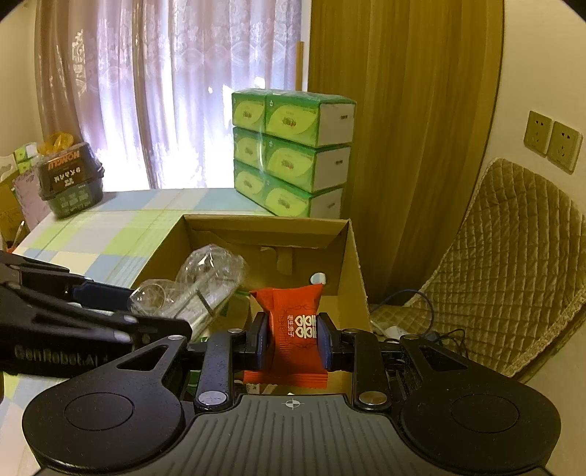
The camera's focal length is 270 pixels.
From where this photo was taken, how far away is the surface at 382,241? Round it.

77 cm

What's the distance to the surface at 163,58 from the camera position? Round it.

106 cm

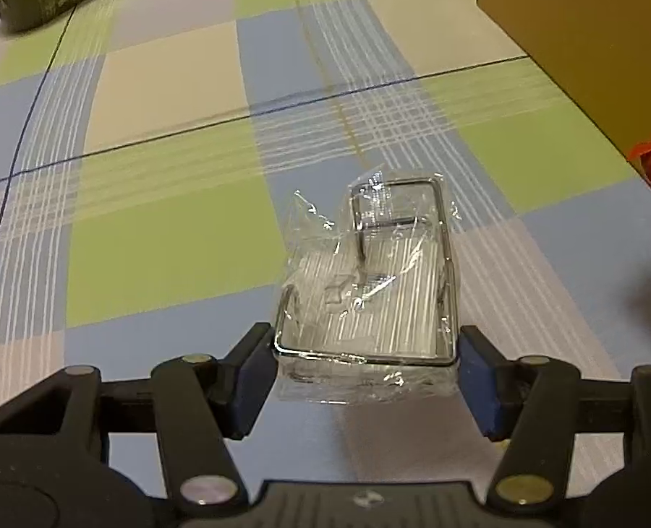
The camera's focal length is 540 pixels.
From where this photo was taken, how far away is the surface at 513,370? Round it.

11 cm

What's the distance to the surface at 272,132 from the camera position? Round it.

40 cm

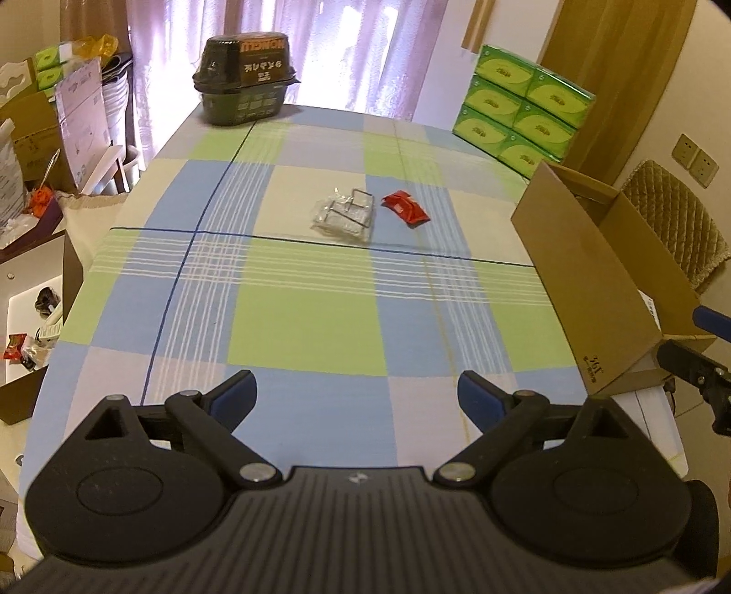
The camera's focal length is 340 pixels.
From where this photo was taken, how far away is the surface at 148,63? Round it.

105 cm

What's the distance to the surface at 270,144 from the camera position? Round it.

54 cm

